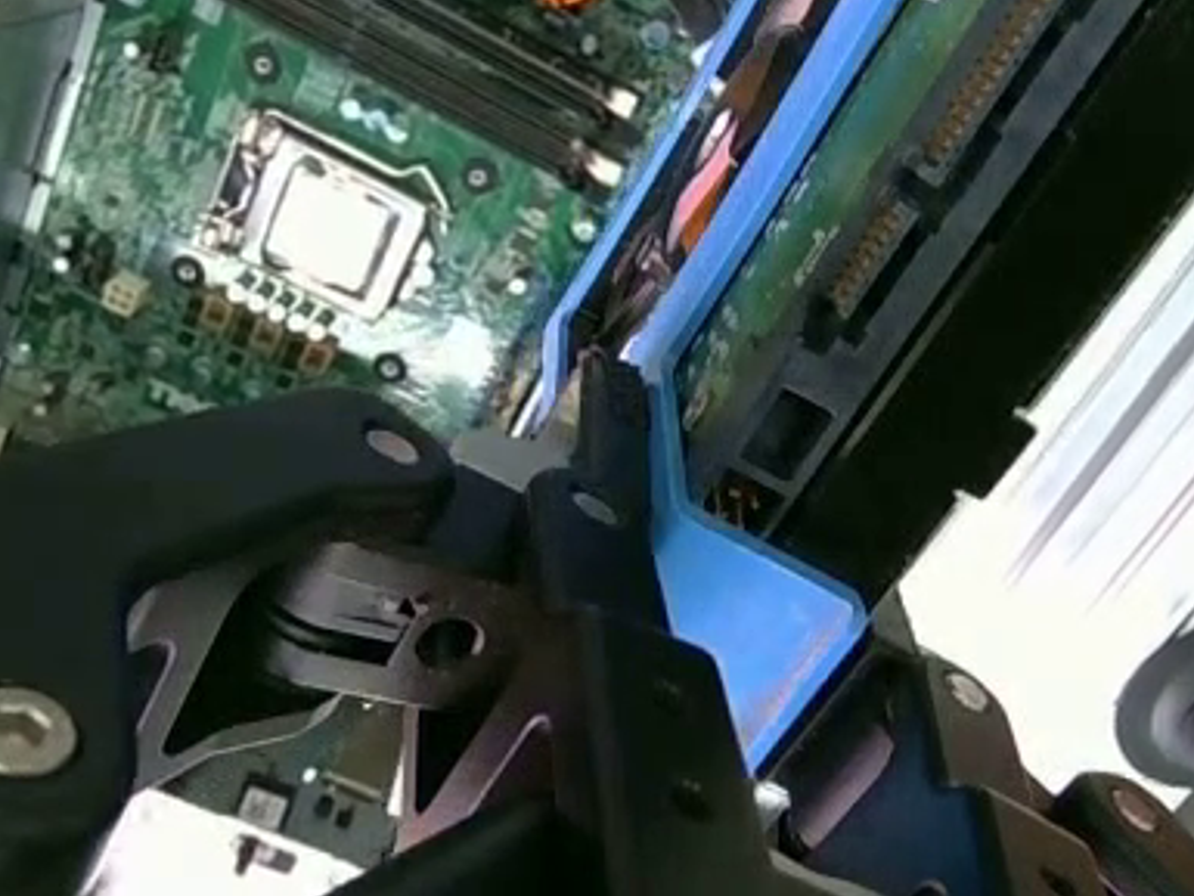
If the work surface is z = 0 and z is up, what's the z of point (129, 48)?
3.5 centimetres

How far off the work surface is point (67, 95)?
2.3 centimetres

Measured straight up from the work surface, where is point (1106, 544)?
0.0 centimetres

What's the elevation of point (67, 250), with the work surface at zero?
2.9 centimetres

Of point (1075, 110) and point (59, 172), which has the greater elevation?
point (1075, 110)

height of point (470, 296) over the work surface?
2.5 centimetres

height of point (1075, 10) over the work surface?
31.2 centimetres

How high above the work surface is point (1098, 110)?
31.4 centimetres

